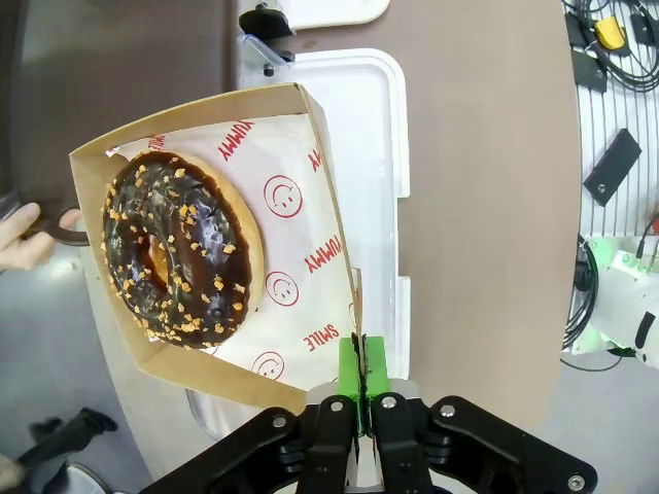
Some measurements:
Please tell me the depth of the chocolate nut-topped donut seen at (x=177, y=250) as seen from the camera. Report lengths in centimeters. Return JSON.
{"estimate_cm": 14.2}
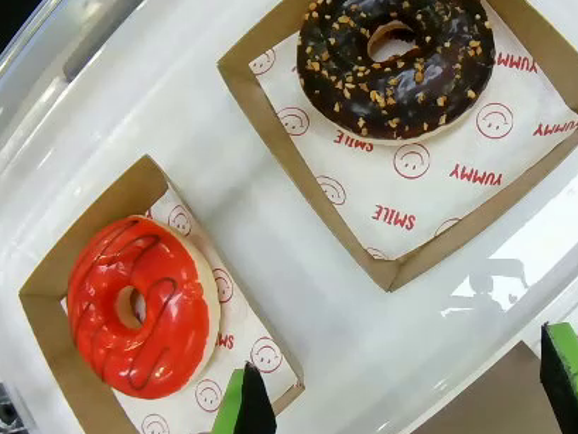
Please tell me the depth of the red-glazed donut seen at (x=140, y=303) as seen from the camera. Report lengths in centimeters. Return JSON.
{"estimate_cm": 26.1}
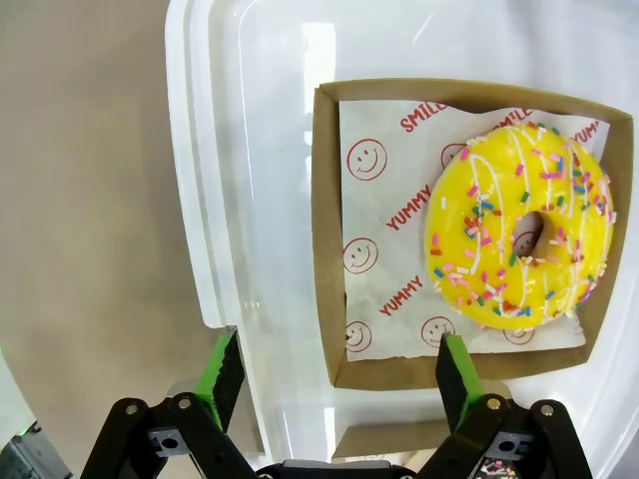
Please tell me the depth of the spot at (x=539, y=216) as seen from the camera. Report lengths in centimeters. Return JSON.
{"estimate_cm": 15.3}
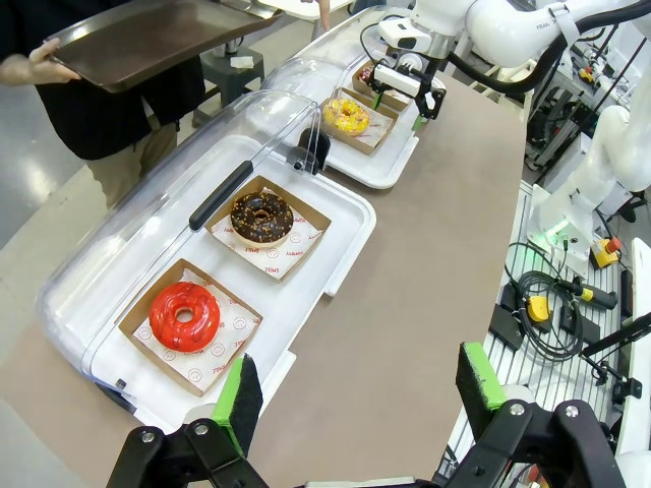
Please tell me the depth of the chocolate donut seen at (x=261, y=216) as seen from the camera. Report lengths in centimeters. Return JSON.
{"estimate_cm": 52.9}
